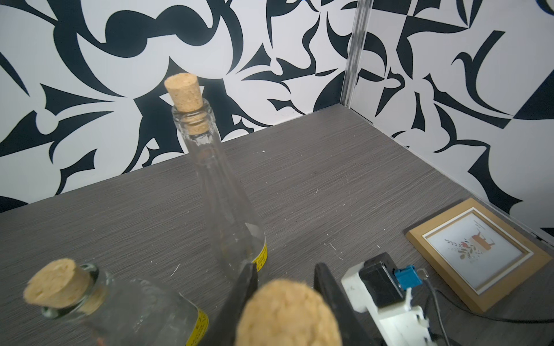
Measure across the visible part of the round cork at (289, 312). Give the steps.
Physical span ≈ 2.9 cm
Edge pixels: (242, 312), (331, 312)
Span in the image = 331 − 242 = 89 px
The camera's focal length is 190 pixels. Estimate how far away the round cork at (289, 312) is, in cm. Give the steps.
Distance from the camera = focal length × physical span ÷ span in the image = 190 × 2.9 ÷ 89 = 6.2 cm
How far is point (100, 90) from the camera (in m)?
0.45
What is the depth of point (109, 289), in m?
0.14
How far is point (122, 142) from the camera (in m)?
0.53
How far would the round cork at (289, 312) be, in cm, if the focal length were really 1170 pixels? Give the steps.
Distance from the camera = focal length × physical span ÷ span in the image = 1170 × 2.9 ÷ 89 = 38.1 cm
